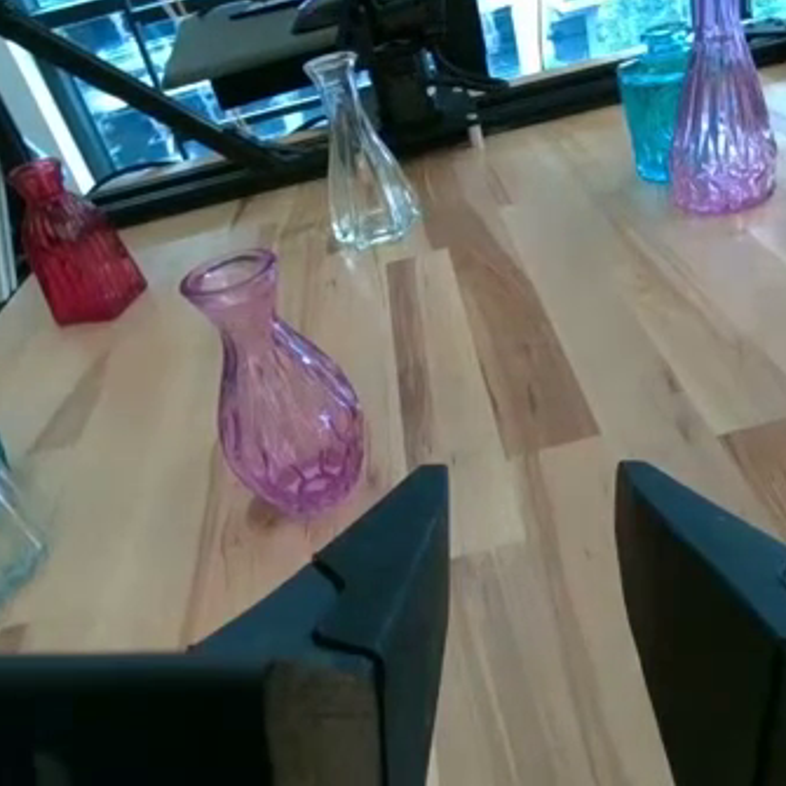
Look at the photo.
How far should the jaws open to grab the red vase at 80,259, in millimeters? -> 60
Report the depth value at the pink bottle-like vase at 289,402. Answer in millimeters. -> 305
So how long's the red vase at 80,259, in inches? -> 4.6
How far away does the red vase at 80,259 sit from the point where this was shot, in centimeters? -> 53.9
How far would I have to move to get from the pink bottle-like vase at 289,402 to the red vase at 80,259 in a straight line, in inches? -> 12.7
